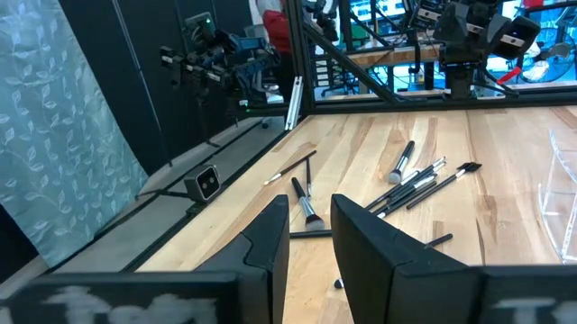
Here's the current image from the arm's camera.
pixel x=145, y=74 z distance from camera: 230 cm
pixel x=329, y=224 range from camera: 37 cm
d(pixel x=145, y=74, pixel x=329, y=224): 238 cm
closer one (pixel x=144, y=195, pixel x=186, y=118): Pixel x=144, y=195
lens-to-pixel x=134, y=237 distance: 177 cm
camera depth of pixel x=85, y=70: 181 cm
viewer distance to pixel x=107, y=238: 181 cm
